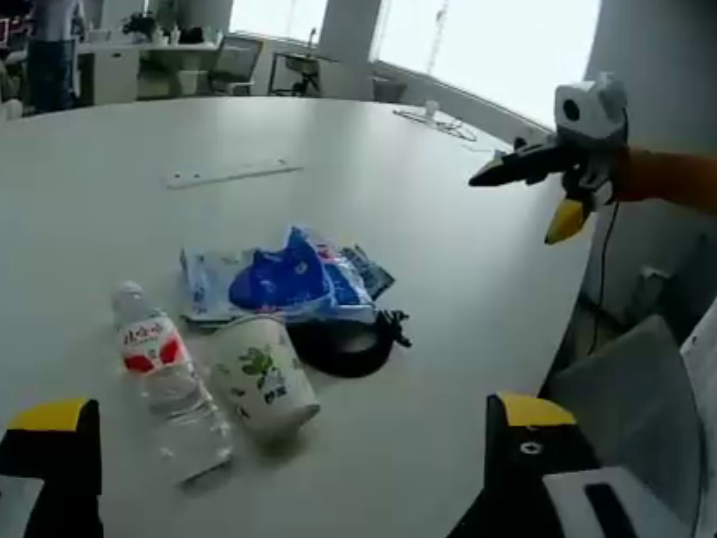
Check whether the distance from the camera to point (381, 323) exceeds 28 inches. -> no
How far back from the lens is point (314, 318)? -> ~12.7 inches
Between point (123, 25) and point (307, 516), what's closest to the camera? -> point (307, 516)
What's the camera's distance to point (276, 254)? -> ~16.0 inches
